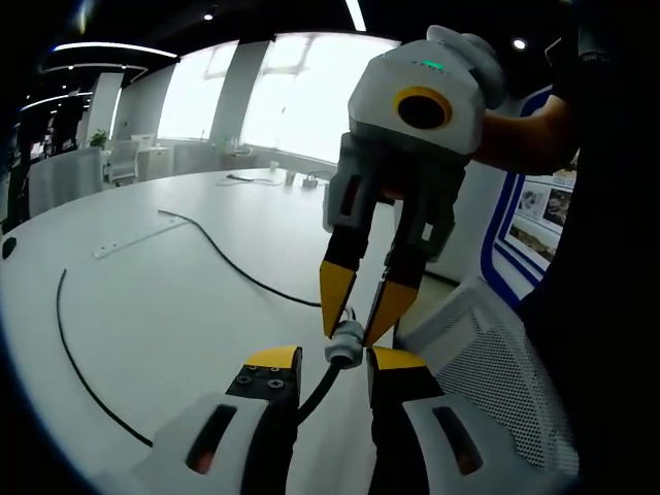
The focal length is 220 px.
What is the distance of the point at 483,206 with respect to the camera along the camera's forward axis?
6.553 feet

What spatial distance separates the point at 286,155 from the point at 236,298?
264.5 cm

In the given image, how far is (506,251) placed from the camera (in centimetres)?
151.3

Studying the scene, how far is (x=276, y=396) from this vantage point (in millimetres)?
64

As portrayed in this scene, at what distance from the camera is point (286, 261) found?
484 millimetres

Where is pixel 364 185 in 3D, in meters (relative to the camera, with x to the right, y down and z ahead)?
(0.020, -0.041, 0.133)

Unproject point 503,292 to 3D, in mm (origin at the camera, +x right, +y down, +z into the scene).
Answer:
(1447, 357, 1417)

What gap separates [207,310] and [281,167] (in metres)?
2.69

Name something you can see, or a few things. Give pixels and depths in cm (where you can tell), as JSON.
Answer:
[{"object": "cable", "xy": [318, 388]}, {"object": "gland", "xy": [345, 345], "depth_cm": 12.2}]

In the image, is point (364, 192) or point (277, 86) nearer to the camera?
point (364, 192)

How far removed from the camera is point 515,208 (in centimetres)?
145.3

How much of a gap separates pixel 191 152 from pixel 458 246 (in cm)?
297.6

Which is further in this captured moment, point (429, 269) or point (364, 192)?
point (429, 269)

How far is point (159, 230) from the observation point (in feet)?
1.41

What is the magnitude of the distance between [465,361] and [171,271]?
49.5 centimetres

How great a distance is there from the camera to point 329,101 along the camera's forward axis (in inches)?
87.68

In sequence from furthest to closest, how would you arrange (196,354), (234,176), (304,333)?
1. (234,176)
2. (304,333)
3. (196,354)

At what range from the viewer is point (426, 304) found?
195.9cm
